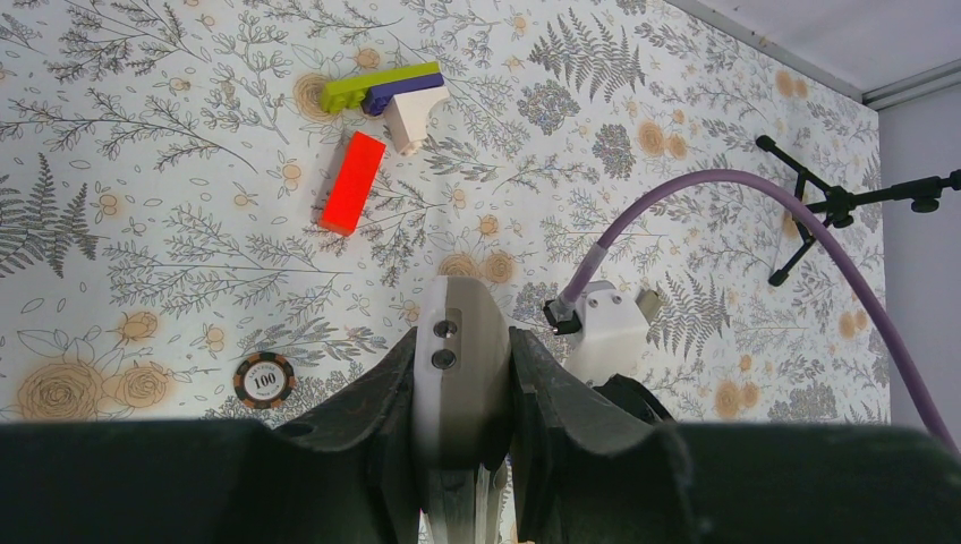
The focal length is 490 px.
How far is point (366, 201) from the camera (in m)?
0.393
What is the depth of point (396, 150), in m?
0.408
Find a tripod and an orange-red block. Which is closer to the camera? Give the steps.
Tripod: at (923, 189), depth ≈ 52.1 cm
Orange-red block: at (338, 220), depth ≈ 35.8 cm
Depths: 35.8 < 52.1
Closer: orange-red block
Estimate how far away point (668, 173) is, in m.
0.554
